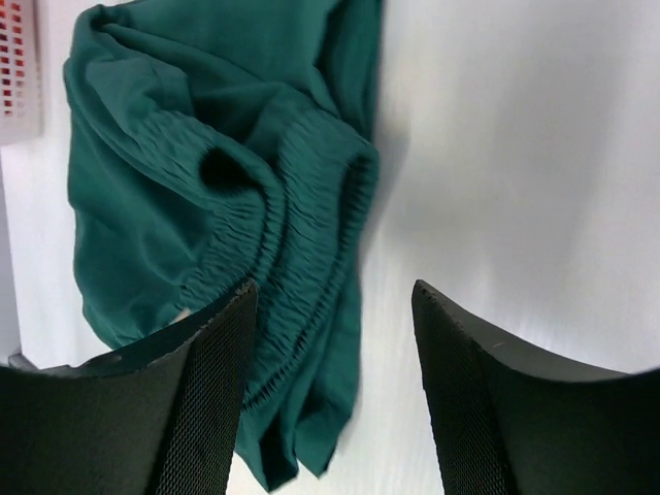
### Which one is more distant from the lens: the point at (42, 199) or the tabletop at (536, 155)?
Between the point at (42, 199) and the tabletop at (536, 155), the object deeper in the scene is the point at (42, 199).

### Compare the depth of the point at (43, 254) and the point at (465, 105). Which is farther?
Of the pair the point at (43, 254) and the point at (465, 105), the one farther out is the point at (43, 254).

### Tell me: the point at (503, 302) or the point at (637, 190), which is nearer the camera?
When the point at (503, 302) and the point at (637, 190) are compared by distance to the camera, the closer is the point at (637, 190).

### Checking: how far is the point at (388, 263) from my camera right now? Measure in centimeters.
Measured from the camera, the point at (388, 263) is 22.6cm away.

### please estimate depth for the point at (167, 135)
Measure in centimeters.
From where the picture was taken, the point at (167, 135) is about 19.4cm away.

